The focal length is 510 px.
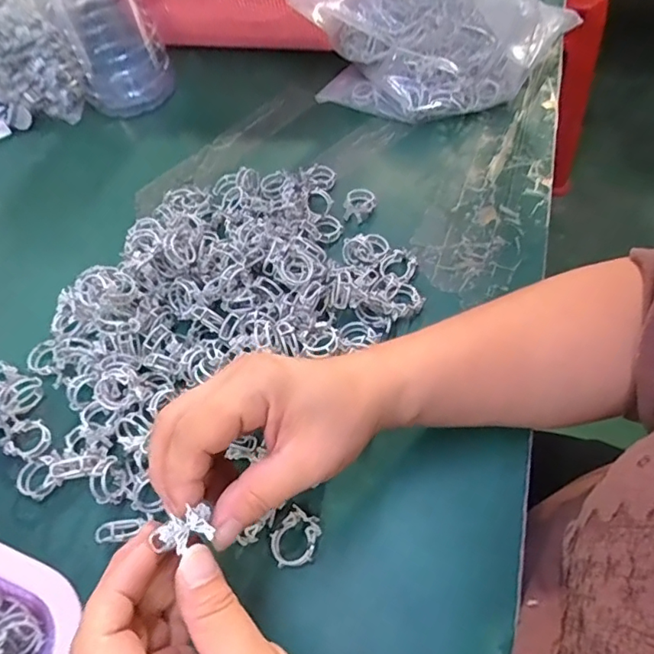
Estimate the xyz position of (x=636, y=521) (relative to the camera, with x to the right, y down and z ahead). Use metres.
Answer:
(0.127, 0.080, 0.209)

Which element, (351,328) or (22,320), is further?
(22,320)

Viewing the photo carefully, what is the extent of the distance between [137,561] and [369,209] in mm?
319

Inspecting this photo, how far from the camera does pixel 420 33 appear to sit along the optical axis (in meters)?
0.454

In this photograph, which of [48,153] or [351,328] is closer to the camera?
[351,328]

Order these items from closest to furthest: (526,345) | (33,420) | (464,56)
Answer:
(526,345) < (33,420) < (464,56)

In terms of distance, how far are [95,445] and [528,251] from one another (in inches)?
13.55

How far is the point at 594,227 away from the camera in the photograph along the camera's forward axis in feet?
4.318

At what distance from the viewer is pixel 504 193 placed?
434mm

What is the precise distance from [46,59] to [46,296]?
0.277 metres

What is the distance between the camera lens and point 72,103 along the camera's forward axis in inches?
21.98

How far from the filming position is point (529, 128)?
0.471 m

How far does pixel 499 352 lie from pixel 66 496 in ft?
0.928

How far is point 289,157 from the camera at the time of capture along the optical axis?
495 mm

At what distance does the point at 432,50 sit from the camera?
462 mm

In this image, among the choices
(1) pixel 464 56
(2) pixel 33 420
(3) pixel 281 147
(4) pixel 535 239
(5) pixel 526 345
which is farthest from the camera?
(3) pixel 281 147

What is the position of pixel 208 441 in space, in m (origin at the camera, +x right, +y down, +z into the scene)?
(-0.050, 0.048, 0.216)

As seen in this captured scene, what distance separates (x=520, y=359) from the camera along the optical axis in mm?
279

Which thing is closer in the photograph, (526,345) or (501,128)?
(526,345)

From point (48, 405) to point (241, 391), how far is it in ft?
0.713

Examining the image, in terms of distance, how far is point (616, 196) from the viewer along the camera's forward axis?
129.4cm

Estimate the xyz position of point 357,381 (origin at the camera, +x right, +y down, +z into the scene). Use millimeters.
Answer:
(15, 27, 247)

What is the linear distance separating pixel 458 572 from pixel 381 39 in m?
0.441
